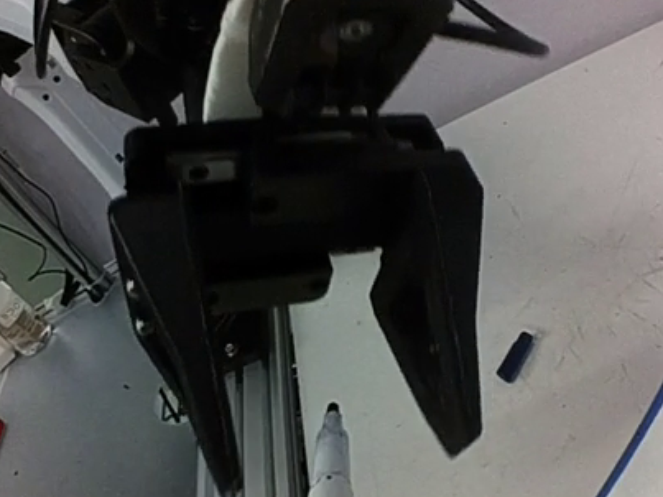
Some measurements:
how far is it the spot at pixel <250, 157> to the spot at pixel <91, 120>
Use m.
About 0.35 m apart.

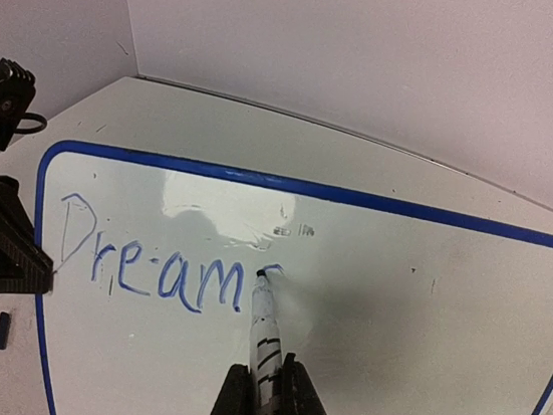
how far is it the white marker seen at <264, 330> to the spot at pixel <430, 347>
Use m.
About 0.08 m apart.

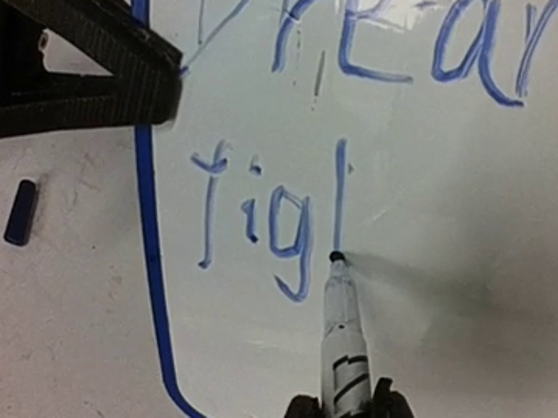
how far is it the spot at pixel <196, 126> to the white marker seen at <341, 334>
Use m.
About 0.07 m apart.

